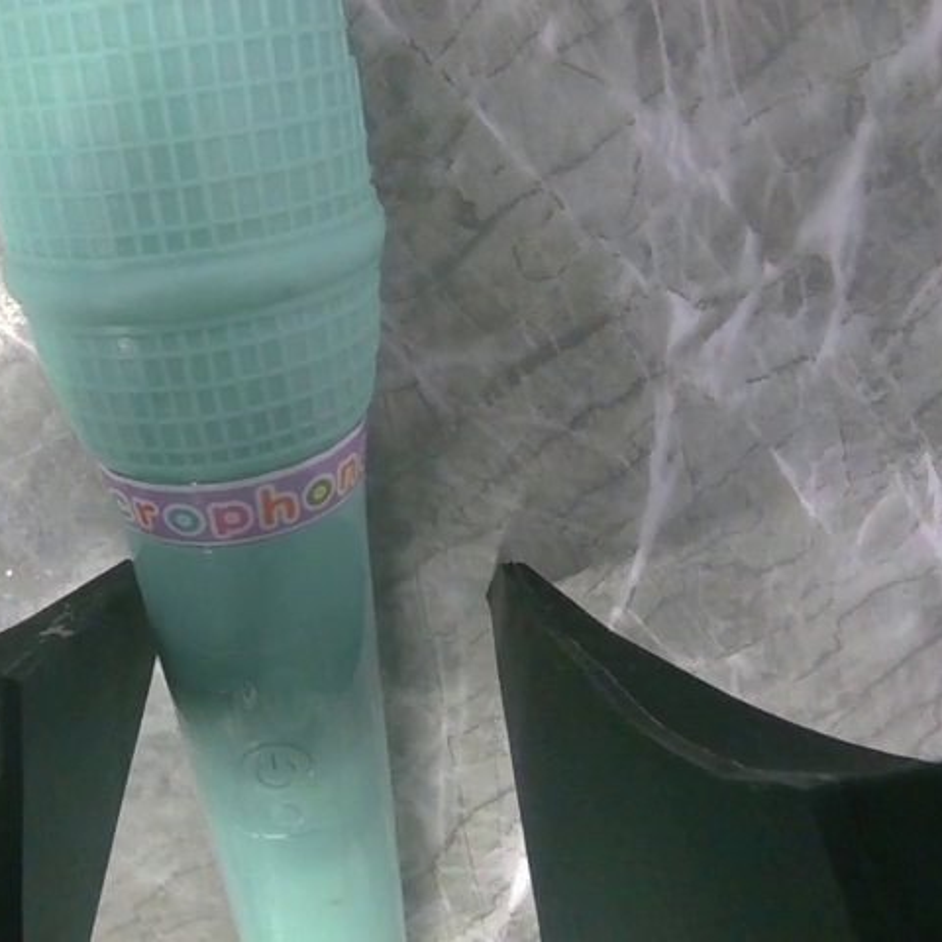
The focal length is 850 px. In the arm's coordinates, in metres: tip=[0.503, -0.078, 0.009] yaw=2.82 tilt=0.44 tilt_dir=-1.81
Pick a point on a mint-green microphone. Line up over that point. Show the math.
Mint-green microphone: pixel (193, 295)
Spot straight below the gripper: (320, 573)
Error right in the image ≈ -0.008 m
Error up in the image ≈ 0.059 m
Image right, in the arm's axes = (cos(yaw), sin(yaw)) = (cos(2.82), sin(2.82)) = (-0.949, 0.316)
Image up, in the arm's axes = (-sin(yaw), cos(yaw)) = (-0.316, -0.949)
Move = error right × image right + error up × image up = -0.008 × (-0.949, 0.316) + 0.059 × (-0.316, -0.949) = (-0.011, -0.059) m
New position = tip + move = (0.503, -0.078) + (-0.011, -0.059) = (0.492, -0.137) m
Length of the move = √((-0.011)² + (-0.059)²) = 0.060 m
Lined up to begin with (within 0.02 m)? 0.060 ≥ 0.02, so no
